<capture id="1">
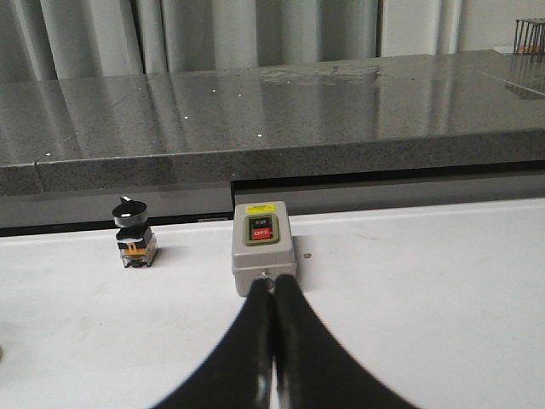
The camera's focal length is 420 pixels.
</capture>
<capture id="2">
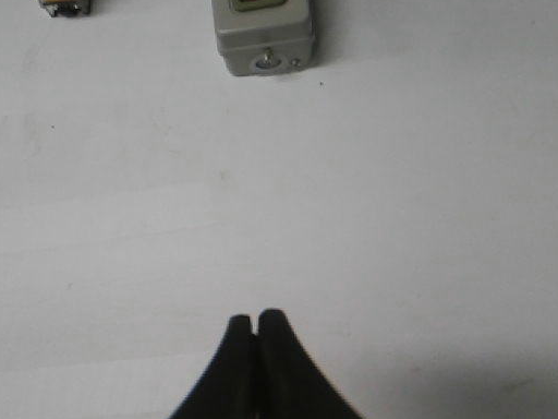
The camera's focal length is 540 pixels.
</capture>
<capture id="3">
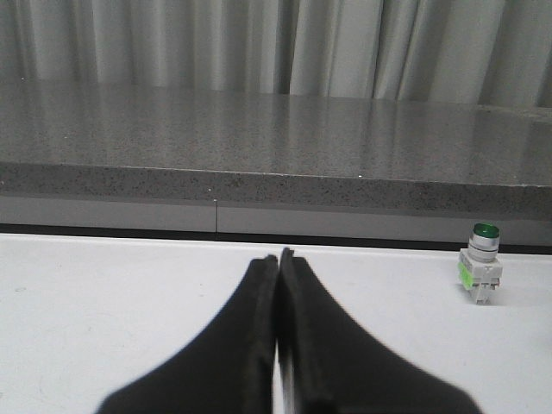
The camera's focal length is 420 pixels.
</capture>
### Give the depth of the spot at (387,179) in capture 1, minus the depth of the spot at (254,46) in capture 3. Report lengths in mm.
-528 millimeters

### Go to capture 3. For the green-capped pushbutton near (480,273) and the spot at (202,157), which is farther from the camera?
The spot at (202,157)

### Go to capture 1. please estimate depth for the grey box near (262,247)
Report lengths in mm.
387 millimeters

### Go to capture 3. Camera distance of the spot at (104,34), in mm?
1046 millimeters

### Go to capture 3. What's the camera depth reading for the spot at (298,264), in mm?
116 millimeters

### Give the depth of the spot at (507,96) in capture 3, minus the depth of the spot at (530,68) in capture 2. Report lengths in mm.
820 millimeters

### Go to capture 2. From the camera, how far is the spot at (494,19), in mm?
358 millimeters

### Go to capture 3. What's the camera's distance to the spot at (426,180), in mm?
511 millimeters

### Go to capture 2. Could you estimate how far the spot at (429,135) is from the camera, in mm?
339 millimeters

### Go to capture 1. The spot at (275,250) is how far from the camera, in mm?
381 millimeters

